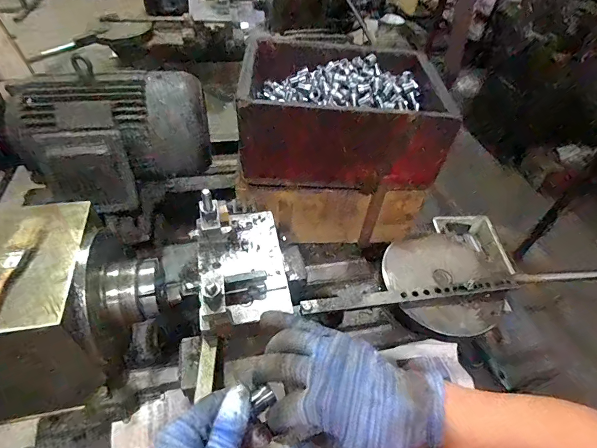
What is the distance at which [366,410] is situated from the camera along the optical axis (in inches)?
9.34

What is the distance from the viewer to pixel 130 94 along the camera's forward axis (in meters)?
0.612

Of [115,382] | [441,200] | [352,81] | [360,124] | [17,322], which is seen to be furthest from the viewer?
[441,200]

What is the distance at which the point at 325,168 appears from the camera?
2.060 ft

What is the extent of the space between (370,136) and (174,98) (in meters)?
0.333

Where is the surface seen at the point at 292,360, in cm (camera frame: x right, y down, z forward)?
(-0.4, 10.1, 26.9)

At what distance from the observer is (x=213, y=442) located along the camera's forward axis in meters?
0.250

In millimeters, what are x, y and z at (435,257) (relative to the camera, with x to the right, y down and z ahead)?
(226, 54, 586)

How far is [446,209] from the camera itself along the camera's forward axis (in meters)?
0.904

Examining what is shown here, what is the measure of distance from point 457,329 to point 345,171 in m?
0.308

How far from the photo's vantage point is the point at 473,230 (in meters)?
0.813

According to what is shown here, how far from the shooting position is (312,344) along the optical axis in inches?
10.61

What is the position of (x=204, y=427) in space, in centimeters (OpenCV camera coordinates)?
(-6.7, 14.7, 26.5)

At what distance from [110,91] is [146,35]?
694 mm

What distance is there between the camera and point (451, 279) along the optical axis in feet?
1.843

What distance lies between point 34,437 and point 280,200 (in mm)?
504

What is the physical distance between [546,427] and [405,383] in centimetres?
12.1

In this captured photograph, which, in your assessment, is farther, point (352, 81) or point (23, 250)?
point (352, 81)

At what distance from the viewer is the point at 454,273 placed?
573 millimetres

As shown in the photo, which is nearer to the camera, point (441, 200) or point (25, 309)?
point (25, 309)

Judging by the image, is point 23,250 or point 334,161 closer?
point 23,250

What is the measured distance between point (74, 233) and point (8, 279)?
2.70 inches

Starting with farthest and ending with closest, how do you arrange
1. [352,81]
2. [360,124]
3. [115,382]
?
[352,81] > [360,124] > [115,382]
